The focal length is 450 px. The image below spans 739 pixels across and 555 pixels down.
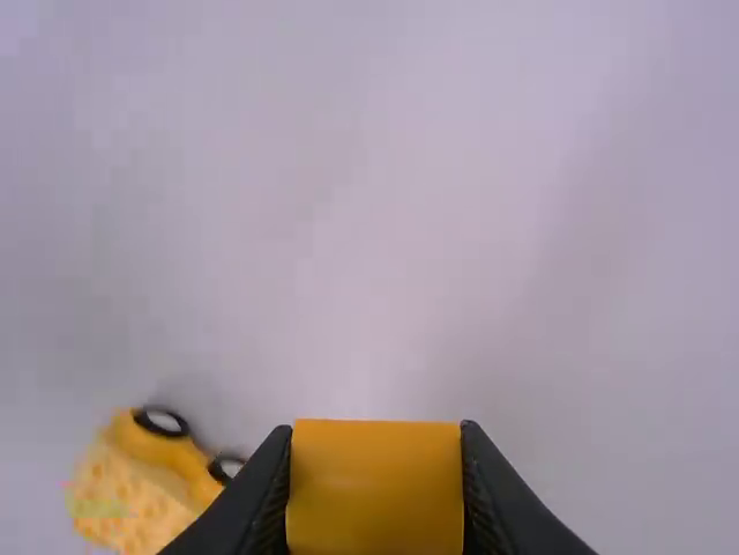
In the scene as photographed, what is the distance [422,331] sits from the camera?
0.216 m

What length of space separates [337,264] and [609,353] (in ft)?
0.434

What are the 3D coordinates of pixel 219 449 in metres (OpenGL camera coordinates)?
(-0.076, -0.084, -0.227)

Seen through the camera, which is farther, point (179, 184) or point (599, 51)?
point (179, 184)

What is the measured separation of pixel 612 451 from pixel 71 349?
284mm

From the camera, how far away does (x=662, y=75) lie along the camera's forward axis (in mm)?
214

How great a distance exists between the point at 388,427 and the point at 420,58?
0.702 ft

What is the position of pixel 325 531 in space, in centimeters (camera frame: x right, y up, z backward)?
(-0.8, -4.5, -8.2)

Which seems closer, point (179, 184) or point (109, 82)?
point (179, 184)

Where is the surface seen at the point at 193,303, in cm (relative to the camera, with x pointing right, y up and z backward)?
(-9.6, -1.1, -24.5)

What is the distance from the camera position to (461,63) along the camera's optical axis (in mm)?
237

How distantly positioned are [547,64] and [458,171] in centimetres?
7.1

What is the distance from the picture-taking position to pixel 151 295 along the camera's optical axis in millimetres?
251

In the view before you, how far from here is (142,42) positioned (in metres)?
0.286

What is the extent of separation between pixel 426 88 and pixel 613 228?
11.7 centimetres

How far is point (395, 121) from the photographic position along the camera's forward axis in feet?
0.783

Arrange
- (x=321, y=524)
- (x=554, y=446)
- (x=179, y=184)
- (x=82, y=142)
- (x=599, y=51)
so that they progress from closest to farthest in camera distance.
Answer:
(x=321, y=524), (x=554, y=446), (x=599, y=51), (x=179, y=184), (x=82, y=142)

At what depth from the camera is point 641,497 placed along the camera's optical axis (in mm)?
185

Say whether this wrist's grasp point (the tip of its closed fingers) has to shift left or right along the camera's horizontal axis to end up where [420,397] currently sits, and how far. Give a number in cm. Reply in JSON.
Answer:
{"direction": "right", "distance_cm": 2.3}

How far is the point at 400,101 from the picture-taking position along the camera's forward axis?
240 millimetres

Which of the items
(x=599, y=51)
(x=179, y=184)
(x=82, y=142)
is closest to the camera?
(x=599, y=51)

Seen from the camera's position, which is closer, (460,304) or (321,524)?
(321,524)

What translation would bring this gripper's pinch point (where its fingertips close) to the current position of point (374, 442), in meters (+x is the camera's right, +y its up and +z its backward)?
(0.000, 0.004, 0.007)

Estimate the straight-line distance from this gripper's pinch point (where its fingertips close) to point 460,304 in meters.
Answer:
0.129

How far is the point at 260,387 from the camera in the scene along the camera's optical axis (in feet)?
0.749

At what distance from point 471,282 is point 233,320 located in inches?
4.87

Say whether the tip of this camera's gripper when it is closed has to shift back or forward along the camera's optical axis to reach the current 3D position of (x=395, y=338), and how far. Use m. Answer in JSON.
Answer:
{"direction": "forward", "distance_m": 0.124}
